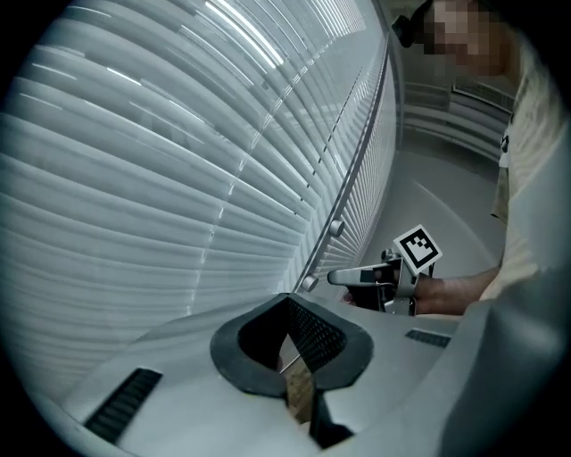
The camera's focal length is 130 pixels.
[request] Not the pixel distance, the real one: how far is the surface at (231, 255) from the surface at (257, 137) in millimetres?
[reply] Approx. 148 mm
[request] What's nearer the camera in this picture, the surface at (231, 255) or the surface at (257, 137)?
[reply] The surface at (257, 137)
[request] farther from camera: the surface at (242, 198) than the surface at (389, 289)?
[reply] No
